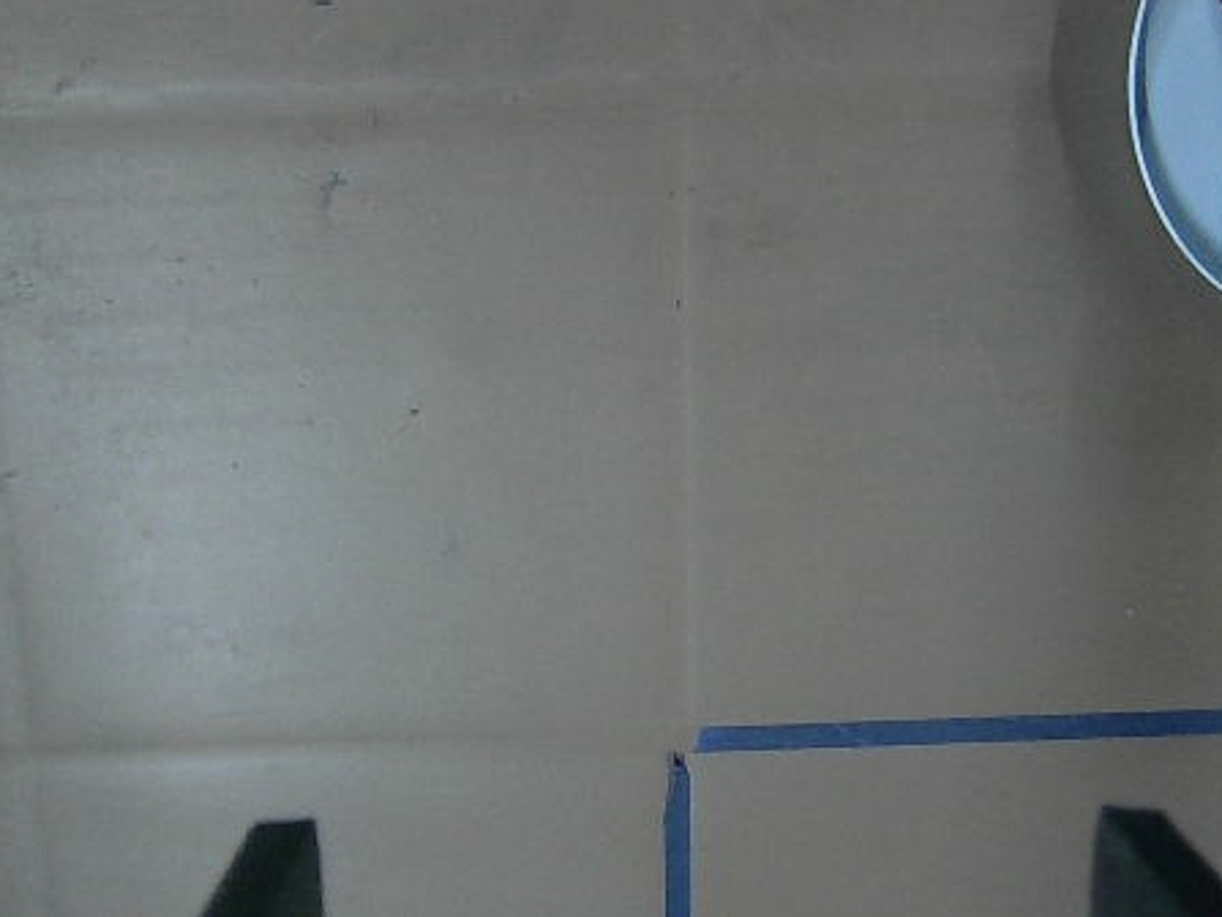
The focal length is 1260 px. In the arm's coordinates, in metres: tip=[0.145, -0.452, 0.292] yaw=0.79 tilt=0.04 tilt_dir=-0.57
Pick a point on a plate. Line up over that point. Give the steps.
Plate: pixel (1160, 85)
Spot straight below the gripper: (636, 446)
Offset right in the picture ≈ 0.178 m
Offset up in the picture ≈ 0.122 m
Picture right, in the arm's axes = (cos(yaw), sin(yaw)) = (cos(0.79), sin(0.79)) = (0.704, 0.710)
Picture up, in the arm's axes = (-sin(yaw), cos(yaw)) = (-0.710, 0.704)
Move = offset right · picture right + offset up · picture up = 0.178 · (0.704, 0.710) + 0.122 · (-0.710, 0.704) = (0.039, 0.212) m
New position = tip + move = (0.145, -0.452) + (0.039, 0.212) = (0.184, -0.240) m
Distance to move = √(0.039² + 0.212²) = 0.216 m
Already lined up (within 0.02 m)? 0.216 ≥ 0.02, so no
